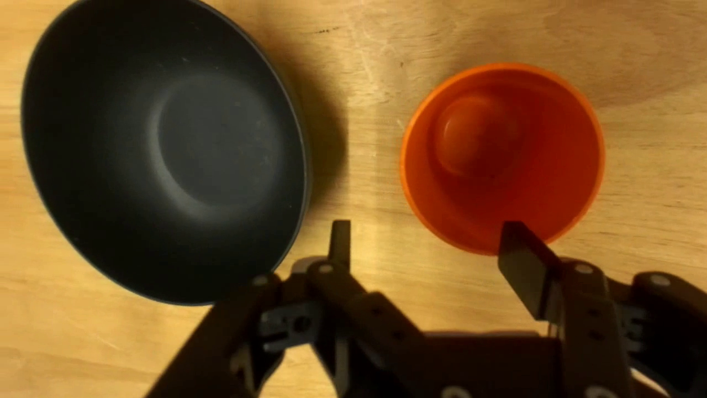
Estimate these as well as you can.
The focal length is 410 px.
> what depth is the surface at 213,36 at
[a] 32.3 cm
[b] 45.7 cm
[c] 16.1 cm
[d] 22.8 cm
[d] 22.8 cm
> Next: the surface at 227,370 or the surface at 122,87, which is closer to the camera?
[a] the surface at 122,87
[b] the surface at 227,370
[b] the surface at 227,370
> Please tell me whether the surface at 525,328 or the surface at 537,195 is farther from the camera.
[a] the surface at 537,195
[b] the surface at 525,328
[b] the surface at 525,328
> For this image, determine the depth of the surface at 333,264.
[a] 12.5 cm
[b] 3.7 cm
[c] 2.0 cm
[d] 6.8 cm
[a] 12.5 cm
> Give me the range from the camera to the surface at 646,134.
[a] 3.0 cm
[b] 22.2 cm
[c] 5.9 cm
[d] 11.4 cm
[b] 22.2 cm
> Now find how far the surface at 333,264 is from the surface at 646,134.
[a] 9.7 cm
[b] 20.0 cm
[b] 20.0 cm
